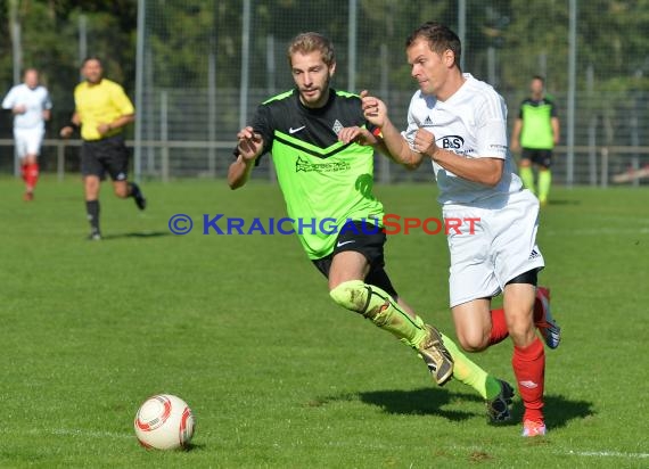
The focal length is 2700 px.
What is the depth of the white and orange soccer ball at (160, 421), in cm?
1245.3
